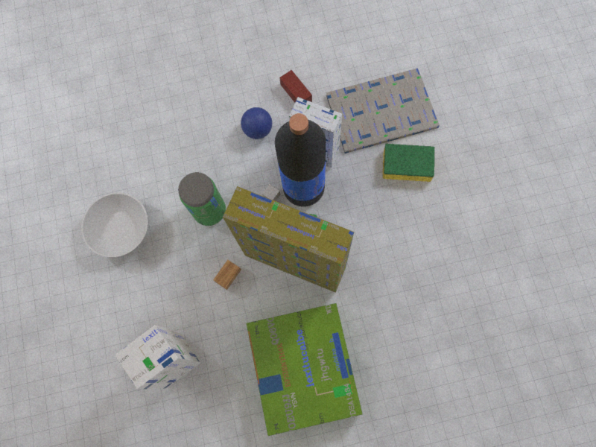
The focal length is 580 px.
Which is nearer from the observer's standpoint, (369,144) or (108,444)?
(108,444)

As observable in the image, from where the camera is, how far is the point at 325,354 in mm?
1058

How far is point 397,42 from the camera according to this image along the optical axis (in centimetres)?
128.8

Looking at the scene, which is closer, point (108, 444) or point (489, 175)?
point (108, 444)

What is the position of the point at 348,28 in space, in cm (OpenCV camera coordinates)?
(11.4, -44.1, 130.2)

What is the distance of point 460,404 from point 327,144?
551 mm

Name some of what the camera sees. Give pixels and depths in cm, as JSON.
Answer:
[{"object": "sponge", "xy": [408, 162], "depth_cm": 117.4}, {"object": "jar", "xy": [202, 198], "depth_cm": 105.7}, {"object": "bowl", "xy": [114, 224], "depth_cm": 119.3}, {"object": "block", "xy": [294, 86], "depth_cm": 123.1}]

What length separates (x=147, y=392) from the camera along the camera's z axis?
3.627 ft

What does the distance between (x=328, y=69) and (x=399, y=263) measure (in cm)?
45.9

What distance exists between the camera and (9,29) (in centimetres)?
133.2

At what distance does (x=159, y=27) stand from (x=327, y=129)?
1.768ft

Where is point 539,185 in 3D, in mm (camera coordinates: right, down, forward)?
(499, -78, 1188)

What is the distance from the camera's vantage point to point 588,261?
1143 mm

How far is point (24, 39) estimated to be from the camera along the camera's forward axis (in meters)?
1.324

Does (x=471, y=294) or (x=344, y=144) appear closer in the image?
(x=471, y=294)

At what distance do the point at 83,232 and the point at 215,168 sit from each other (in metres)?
0.296

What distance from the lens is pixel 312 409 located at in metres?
1.034

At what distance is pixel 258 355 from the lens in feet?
3.484
